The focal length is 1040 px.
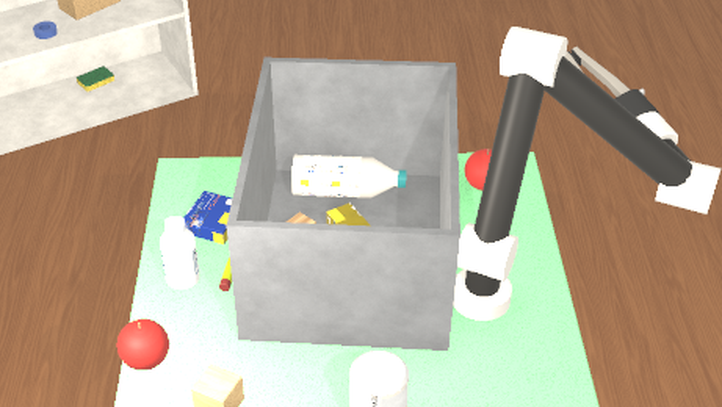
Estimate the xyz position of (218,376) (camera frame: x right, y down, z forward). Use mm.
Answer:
(-189, 230, 1364)

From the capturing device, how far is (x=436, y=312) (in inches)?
55.87

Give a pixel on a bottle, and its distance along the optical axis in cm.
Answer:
[343,176], 167.3 cm

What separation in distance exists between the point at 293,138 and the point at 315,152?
4.5 cm

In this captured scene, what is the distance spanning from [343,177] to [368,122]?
0.101 m

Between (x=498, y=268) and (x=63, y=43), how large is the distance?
1803 millimetres

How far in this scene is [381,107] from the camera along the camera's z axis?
1.677 m

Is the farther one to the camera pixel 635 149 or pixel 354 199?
pixel 354 199

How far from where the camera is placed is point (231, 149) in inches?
116.29

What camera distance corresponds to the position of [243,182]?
1404 millimetres

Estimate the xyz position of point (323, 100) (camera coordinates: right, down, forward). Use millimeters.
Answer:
(-61, -165, 1675)

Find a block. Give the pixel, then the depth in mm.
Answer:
[218,393], 1342 mm

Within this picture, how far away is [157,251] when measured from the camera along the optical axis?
63.74 inches

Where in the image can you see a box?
[209, 216]

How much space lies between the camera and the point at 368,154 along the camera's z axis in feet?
5.708

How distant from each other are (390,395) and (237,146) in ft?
5.839

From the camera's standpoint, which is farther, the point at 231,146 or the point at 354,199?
the point at 231,146

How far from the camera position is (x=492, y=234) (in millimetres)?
1445

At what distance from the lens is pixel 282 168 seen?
1.769 meters
